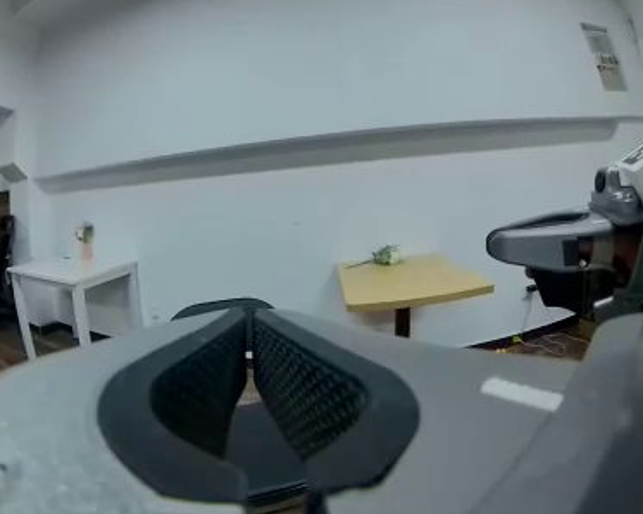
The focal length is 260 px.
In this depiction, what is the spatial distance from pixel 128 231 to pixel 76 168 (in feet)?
2.280

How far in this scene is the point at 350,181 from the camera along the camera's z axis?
157.4cm

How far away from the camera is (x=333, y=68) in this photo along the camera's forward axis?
1.311 metres

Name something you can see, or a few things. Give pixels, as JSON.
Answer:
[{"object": "chair", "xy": [237, 306]}]

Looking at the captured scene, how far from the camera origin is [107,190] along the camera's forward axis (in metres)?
1.538

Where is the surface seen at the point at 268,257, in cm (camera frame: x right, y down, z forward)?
(-33.4, 1.2, 165.6)

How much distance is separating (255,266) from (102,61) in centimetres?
206.4

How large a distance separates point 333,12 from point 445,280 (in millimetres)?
1672

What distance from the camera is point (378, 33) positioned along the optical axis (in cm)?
127.9

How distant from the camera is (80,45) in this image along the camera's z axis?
1.096 meters

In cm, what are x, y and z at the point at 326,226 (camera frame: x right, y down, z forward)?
(3.5, -18.2, 162.5)

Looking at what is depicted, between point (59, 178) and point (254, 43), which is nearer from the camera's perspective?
point (254, 43)

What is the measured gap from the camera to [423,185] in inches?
62.62

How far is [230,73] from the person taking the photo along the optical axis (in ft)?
4.182

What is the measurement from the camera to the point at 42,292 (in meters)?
1.635

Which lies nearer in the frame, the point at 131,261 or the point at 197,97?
the point at 197,97

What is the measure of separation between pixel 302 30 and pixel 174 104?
98.7cm
